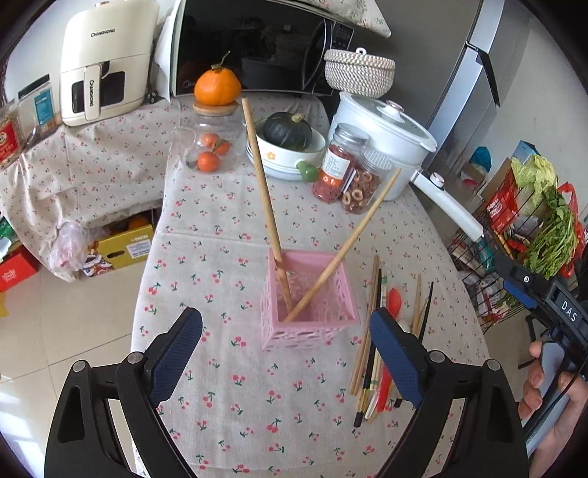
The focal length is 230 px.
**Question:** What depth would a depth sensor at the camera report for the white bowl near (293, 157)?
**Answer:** around 381 mm

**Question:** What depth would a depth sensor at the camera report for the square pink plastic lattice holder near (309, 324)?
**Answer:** around 174 mm

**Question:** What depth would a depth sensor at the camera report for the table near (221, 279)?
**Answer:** around 284 mm

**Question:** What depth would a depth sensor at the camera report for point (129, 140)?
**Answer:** around 385 mm

